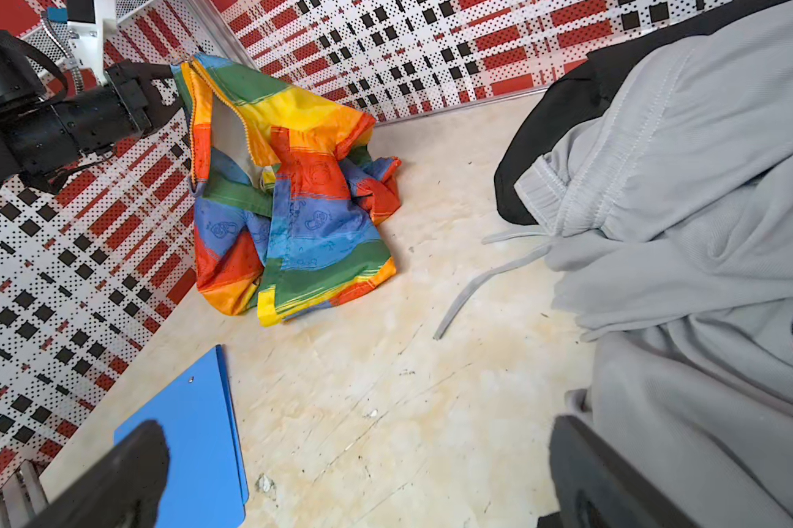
- the cloth @ column 292, row 251 physical width: 26.7 cm.
- farther object (the cloth @ column 292, row 251 | the garment @ column 749, row 190): The cloth.
